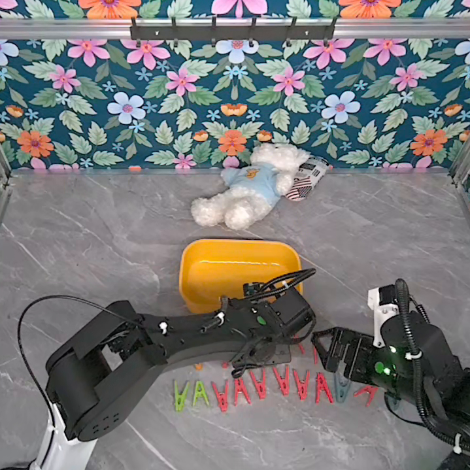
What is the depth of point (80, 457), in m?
0.581
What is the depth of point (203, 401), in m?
0.863
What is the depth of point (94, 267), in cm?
105.1
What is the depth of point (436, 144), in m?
1.203
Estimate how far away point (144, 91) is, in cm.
108.6
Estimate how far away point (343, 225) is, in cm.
113.3
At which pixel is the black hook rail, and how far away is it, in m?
(172, 31), 0.937 m
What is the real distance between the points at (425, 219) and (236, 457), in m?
0.696
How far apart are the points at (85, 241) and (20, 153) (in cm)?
32.0
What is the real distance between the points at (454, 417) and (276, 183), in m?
0.613
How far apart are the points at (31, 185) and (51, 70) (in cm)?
31.9
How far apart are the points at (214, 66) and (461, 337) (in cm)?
74.8
